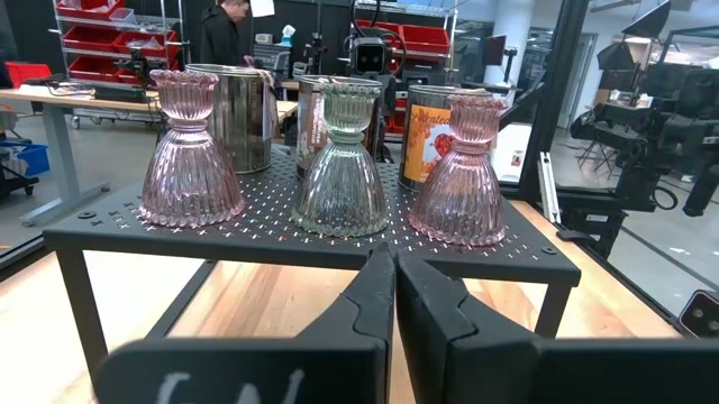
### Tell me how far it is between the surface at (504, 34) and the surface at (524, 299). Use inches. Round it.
It comes to 147 inches.

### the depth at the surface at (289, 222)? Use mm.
About 243 millimeters.

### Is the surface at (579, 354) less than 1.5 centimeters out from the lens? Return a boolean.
False

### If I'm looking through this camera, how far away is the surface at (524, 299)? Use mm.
Estimated at 418 millimeters.

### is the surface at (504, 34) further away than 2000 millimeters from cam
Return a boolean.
True

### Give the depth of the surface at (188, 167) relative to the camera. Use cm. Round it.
The depth is 22 centimeters.

